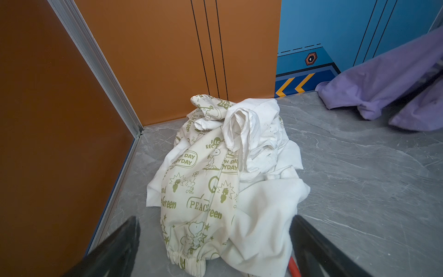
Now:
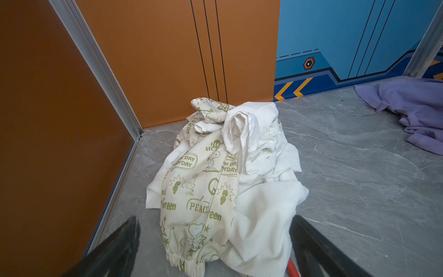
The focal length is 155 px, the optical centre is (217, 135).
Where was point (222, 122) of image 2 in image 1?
[222, 120]
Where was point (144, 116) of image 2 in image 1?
[144, 114]
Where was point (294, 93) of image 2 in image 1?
[296, 89]
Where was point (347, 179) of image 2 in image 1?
[349, 177]
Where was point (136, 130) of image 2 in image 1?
[136, 128]
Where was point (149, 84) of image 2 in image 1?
[149, 81]
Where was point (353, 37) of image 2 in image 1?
[356, 32]
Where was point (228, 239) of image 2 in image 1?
[229, 238]
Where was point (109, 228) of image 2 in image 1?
[109, 226]
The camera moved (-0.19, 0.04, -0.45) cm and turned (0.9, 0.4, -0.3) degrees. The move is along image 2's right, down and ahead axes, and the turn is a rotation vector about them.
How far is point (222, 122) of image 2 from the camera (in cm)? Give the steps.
Same point in image 1: (222, 120)
Lens distortion: small
With the camera's turn undone = (222, 120) rotated by (-0.9, -0.4, 0.3) degrees = (221, 122)
Disparity in x = 221 − 222 = -1 px, too small to triangulate
Depth ≈ 38.5 cm
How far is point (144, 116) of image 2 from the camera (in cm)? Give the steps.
Same point in image 1: (144, 114)
Lens distortion: small
With the camera's turn undone = (144, 114) rotated by (-0.9, -0.4, 0.3) degrees = (143, 116)
Disparity in x = 143 − 144 = -1 px, too small to triangulate
Depth ≈ 66.1 cm
